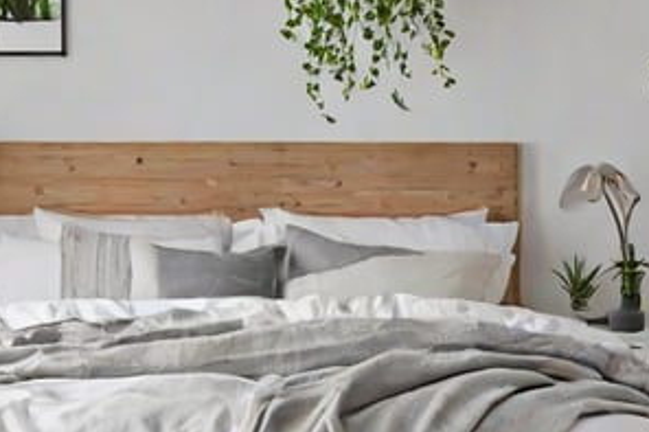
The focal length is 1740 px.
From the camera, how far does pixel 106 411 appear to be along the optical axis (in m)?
3.63

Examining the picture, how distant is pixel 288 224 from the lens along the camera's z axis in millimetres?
5885

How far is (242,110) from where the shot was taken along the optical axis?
617 centimetres

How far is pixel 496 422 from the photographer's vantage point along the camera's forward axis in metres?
3.66

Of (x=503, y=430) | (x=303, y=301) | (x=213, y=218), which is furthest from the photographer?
(x=213, y=218)

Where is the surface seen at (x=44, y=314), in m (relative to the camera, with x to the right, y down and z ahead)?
(-0.79, 0.28, 4.91)

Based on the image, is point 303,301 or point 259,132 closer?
point 303,301

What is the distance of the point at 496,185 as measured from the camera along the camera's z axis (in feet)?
20.2

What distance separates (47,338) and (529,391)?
4.32ft

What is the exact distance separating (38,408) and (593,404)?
3.89ft

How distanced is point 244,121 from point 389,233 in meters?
0.68

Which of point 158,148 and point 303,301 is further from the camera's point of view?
point 158,148

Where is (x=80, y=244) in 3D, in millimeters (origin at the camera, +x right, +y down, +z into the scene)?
(-789, 92, 5600)

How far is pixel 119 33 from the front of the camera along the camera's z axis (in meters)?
6.15

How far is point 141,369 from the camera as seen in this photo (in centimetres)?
407

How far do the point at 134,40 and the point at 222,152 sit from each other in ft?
1.65

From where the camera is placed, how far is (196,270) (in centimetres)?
540

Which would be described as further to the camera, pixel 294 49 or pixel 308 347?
pixel 294 49

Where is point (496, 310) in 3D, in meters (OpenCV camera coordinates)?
(0.50, 0.27, 5.09)

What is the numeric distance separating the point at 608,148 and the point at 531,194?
315 millimetres

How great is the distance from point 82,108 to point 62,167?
22 centimetres

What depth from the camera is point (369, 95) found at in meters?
6.17

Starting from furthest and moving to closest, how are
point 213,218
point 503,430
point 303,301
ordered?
1. point 213,218
2. point 303,301
3. point 503,430
